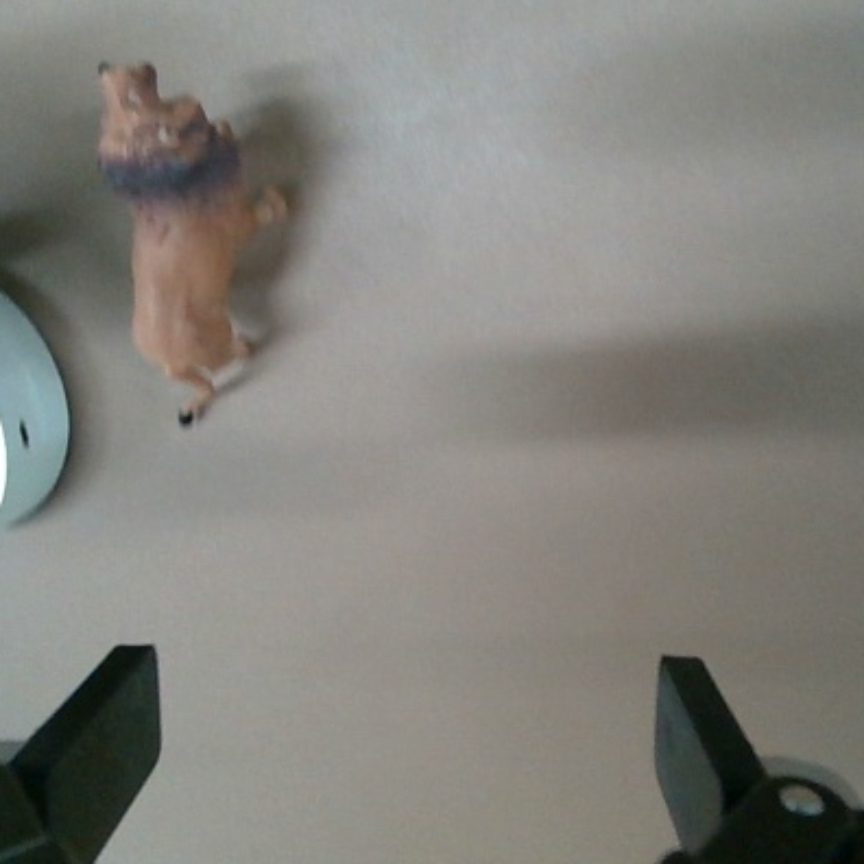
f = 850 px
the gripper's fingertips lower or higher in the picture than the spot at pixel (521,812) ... higher
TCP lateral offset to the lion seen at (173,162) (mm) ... left by 66
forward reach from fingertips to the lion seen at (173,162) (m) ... 0.068
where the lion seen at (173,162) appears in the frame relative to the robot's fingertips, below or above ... above
